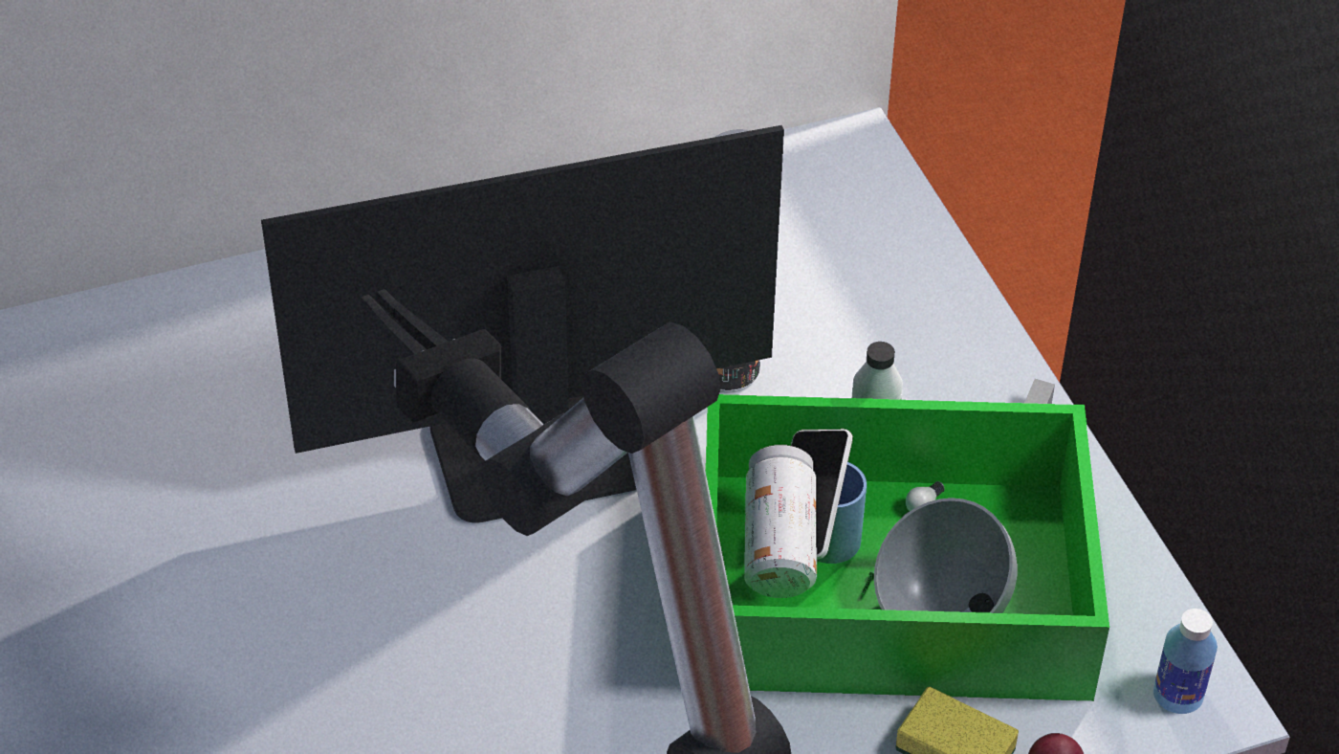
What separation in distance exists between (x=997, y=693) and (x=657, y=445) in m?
0.63

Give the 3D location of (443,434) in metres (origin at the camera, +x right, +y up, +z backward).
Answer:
(-0.250, -0.064, -2.782)

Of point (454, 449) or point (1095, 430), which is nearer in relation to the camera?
point (454, 449)

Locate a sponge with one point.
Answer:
(953, 728)

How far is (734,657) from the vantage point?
223.5cm

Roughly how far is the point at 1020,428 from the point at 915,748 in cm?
39.2

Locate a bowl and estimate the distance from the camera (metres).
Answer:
[945, 559], 2.629 metres

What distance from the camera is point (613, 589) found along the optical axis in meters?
2.64

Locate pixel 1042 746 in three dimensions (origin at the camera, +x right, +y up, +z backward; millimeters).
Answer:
(362, -359, -2445)

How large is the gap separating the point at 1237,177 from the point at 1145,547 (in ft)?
1.98

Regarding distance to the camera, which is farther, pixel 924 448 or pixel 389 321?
pixel 924 448

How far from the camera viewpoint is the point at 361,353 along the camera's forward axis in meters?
2.59

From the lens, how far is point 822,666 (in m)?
2.52

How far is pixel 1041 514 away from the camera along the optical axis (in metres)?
2.72

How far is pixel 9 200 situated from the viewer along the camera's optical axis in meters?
2.82

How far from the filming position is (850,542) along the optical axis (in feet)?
8.70

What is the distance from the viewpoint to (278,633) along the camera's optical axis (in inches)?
102.30

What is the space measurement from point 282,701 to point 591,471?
21.46 inches

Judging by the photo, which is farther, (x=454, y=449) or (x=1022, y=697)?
(x=454, y=449)
